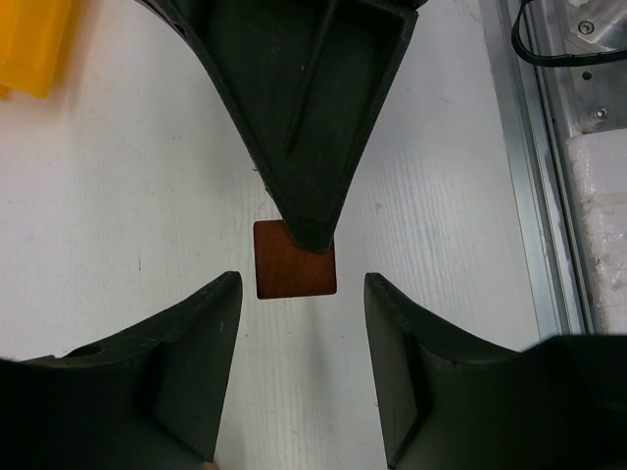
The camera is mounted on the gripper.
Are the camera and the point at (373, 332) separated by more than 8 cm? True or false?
true
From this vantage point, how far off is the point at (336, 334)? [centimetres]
26.9 cm
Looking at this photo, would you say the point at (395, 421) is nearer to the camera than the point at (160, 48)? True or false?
true
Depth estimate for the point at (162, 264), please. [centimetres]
28.1 cm
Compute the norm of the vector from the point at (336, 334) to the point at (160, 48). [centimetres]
26.1 cm
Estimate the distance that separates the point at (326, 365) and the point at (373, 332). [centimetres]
15.1 cm
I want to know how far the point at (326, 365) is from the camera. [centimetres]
26.7 cm
